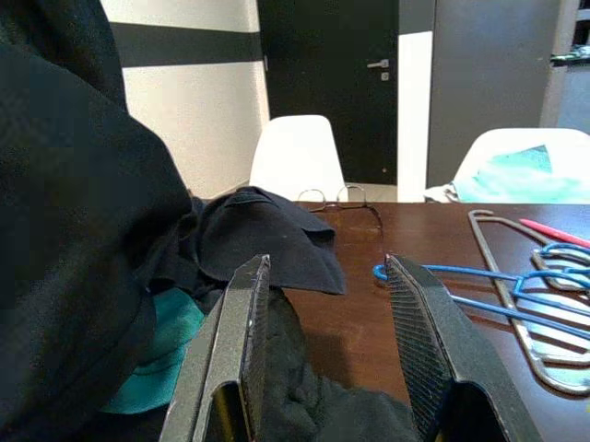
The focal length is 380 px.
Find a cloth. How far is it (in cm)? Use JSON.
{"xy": [148, 389], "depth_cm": 16.8}
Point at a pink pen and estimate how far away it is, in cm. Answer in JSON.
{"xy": [564, 237], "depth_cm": 50.5}
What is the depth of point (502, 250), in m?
0.493
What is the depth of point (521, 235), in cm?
53.1
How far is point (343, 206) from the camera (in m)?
0.696
